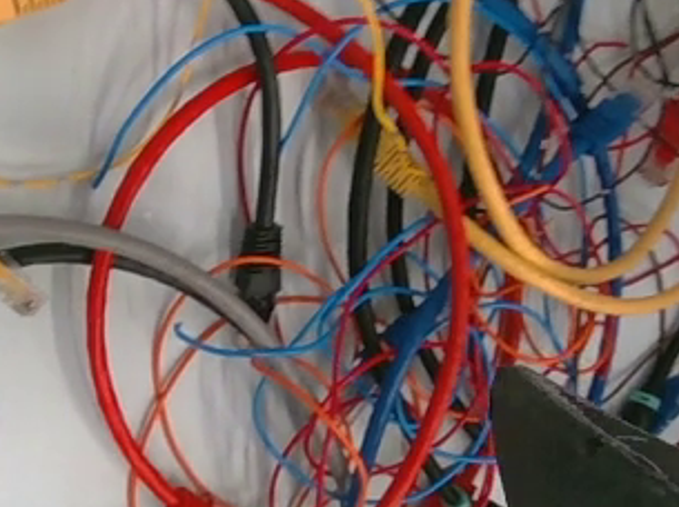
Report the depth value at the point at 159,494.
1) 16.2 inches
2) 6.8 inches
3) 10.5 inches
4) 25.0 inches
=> 3
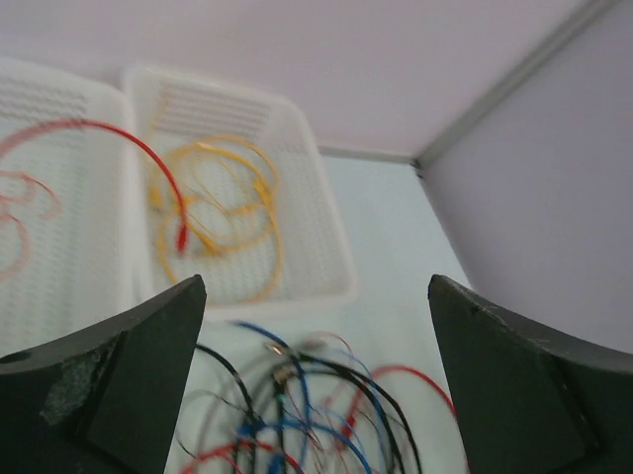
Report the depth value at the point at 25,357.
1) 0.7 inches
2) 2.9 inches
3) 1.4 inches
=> 2
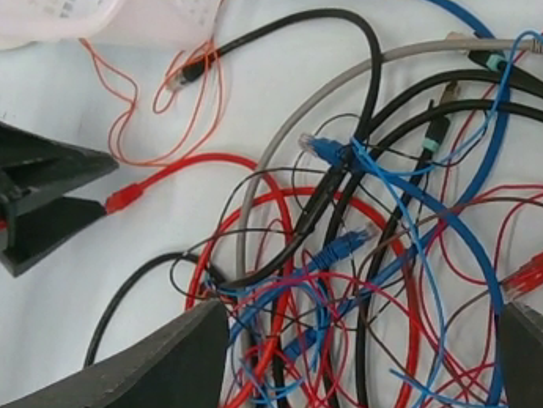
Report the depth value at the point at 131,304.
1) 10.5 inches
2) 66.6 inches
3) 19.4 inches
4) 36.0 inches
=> 3
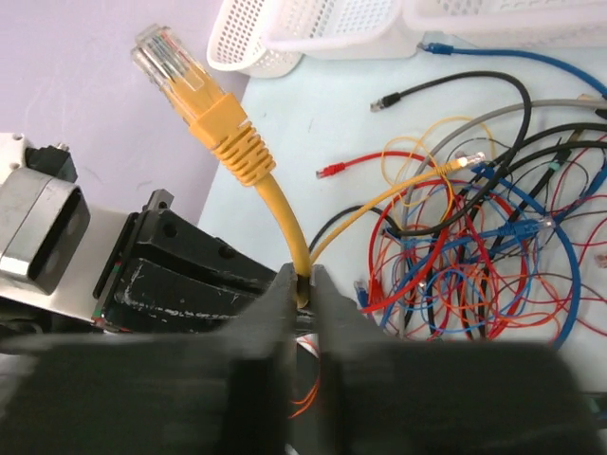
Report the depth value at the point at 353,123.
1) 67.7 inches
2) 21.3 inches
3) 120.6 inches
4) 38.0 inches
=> 2
